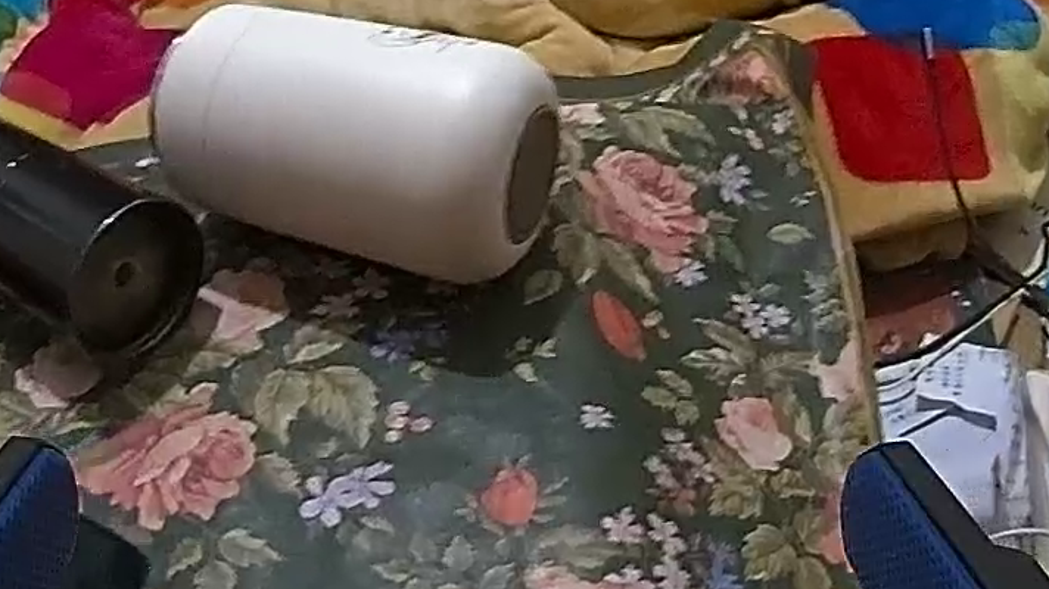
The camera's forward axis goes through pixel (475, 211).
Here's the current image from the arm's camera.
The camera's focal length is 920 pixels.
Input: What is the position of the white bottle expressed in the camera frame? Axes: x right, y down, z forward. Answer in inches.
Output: (-0.5, -0.6, 10.8)
